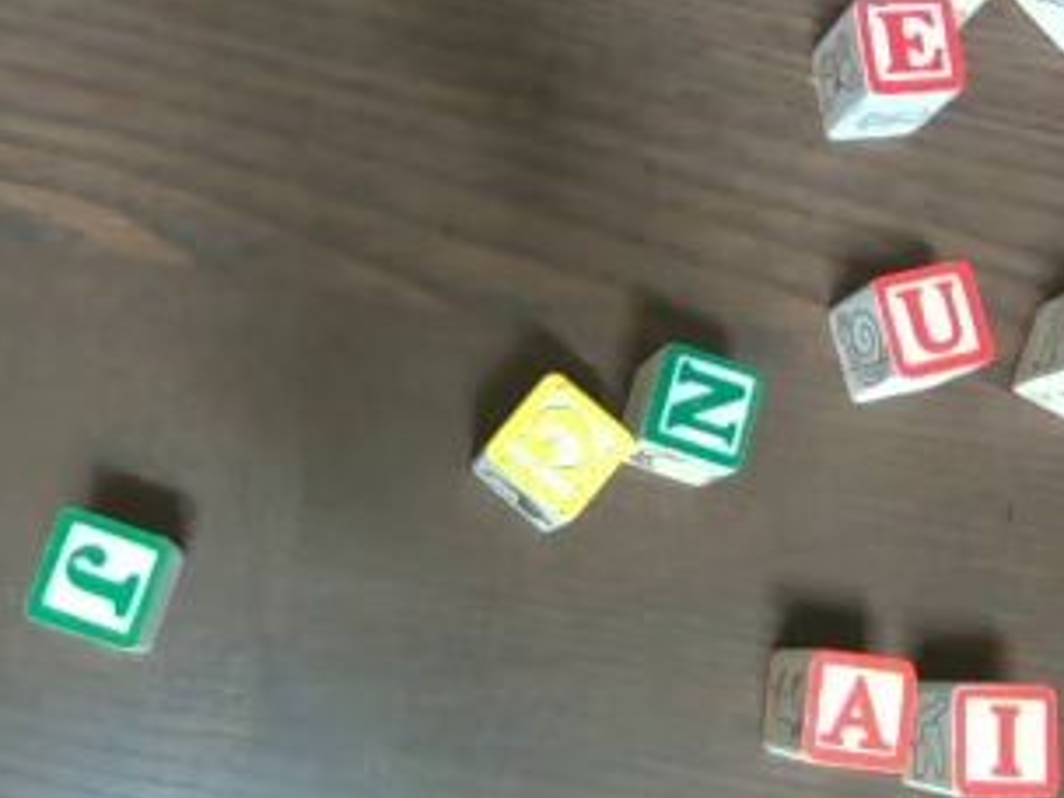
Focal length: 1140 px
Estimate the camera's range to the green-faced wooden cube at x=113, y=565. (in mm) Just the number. 291
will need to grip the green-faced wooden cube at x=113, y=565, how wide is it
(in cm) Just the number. 3.3
